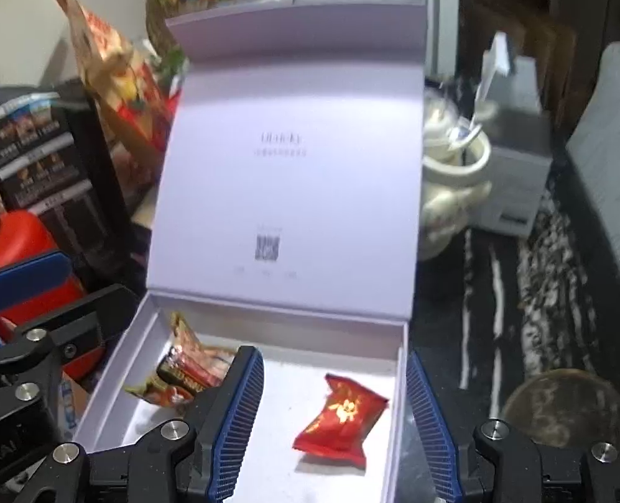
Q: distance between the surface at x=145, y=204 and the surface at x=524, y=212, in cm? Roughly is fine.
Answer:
41 cm
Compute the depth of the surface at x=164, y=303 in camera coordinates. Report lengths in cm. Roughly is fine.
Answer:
32 cm
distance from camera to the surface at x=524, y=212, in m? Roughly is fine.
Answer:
0.37 m
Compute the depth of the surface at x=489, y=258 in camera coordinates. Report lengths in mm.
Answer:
378 mm
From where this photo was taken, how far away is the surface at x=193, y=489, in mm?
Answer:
65 mm
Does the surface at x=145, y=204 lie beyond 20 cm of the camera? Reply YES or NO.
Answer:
YES
